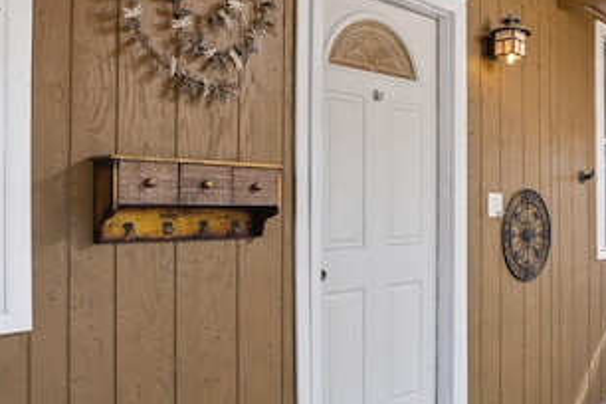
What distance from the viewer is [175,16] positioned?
2.17m

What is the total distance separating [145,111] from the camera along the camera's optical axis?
6.94 feet

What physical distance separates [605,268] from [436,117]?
192cm

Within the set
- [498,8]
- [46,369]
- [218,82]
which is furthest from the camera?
[498,8]

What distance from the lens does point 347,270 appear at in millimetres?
2833

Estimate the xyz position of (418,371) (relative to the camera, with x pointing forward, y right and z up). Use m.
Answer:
(3.10, 0.54, -0.79)

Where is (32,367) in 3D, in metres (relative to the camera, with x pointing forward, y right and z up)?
(1.88, -0.69, -0.44)

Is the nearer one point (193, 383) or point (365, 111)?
point (193, 383)

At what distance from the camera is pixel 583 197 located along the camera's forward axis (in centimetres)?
407

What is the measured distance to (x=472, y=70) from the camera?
3304 millimetres

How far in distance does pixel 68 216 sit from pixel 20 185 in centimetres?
15

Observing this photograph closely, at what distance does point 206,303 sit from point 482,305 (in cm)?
160

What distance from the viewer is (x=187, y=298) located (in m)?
2.19

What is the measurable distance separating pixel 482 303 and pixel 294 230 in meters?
1.30

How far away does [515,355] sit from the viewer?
348 centimetres

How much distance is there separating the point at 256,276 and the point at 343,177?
2.19 ft

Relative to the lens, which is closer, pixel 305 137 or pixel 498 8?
pixel 305 137

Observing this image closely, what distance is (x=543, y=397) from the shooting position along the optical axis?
367 centimetres

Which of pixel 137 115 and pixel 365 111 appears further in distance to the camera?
pixel 365 111

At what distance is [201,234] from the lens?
86.4 inches

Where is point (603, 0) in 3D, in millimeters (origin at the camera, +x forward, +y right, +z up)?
(3772, 1712, 1150)

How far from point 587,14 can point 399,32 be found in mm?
1807

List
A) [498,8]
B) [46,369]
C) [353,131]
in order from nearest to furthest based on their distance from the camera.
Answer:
[46,369], [353,131], [498,8]
